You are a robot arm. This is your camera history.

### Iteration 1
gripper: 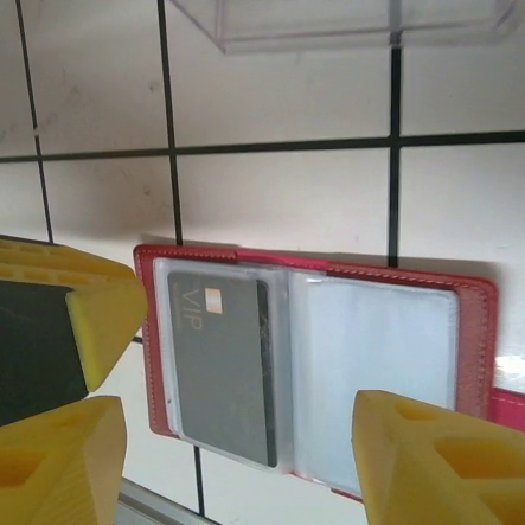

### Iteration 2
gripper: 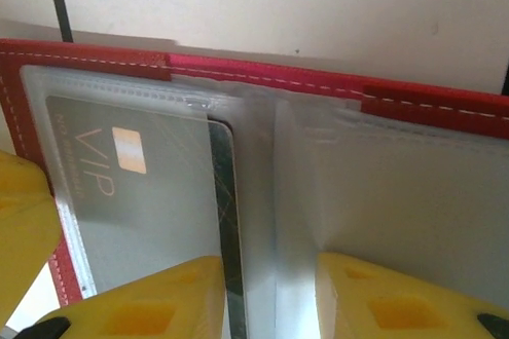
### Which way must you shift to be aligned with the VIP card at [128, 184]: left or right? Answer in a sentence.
To line up with the VIP card at [128, 184], the gripper must shift left.

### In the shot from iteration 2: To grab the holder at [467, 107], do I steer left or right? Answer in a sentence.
Relative to the end effector, the holder at [467, 107] falls on the right.

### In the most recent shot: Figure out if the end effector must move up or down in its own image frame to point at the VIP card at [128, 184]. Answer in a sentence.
To be aimed dead at the VIP card at [128, 184], I should move in my camera view up.

